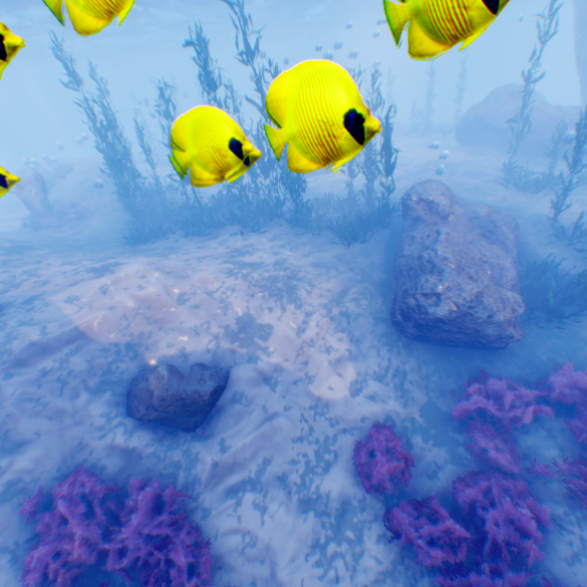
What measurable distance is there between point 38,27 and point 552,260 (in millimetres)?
44139

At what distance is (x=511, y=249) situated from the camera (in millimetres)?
10736

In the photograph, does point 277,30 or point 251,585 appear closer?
point 251,585

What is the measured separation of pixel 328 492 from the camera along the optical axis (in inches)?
265

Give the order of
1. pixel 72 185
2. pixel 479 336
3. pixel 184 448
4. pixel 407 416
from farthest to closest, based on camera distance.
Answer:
1. pixel 72 185
2. pixel 479 336
3. pixel 407 416
4. pixel 184 448

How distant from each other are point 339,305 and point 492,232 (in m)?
6.11

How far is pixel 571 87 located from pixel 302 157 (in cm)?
8518

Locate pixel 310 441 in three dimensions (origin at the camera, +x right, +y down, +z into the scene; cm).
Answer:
(40, 348, 746)

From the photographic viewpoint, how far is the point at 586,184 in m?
14.6

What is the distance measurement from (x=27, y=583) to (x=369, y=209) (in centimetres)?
1502

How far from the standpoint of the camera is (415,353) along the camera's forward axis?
29.8 feet

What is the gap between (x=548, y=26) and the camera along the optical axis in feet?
41.5

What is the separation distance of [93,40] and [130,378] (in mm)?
47047

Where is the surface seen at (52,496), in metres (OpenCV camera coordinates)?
(-4.82, 4.07, 6.48)

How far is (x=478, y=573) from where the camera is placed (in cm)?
562

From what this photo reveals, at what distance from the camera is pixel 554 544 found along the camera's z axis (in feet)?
18.7

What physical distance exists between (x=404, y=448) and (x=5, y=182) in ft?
26.8

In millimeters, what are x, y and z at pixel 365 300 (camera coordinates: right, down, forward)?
(2305, 225, 10157)

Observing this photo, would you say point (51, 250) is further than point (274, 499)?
Yes

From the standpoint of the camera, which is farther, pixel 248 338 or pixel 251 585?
pixel 248 338

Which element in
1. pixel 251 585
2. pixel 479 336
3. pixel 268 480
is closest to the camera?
pixel 251 585

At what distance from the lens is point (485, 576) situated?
5313mm

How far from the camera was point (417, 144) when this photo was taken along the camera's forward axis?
28290 mm
